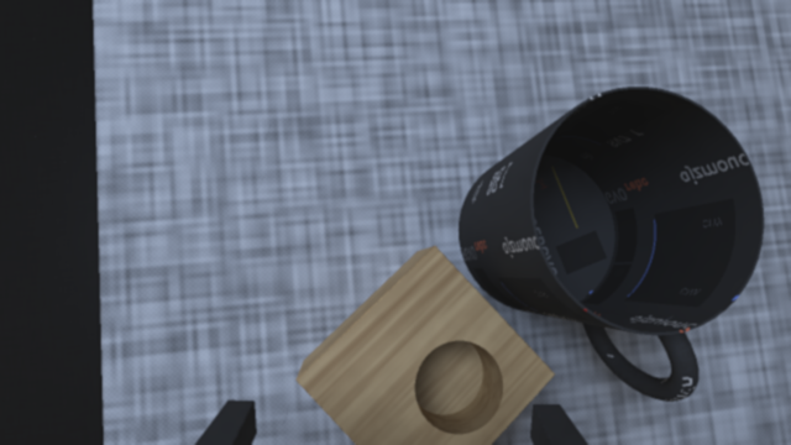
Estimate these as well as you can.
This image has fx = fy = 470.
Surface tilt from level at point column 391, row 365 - 0°
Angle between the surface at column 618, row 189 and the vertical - 0°
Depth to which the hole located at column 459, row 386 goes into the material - 31 millimeters
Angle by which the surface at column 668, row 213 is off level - 90°
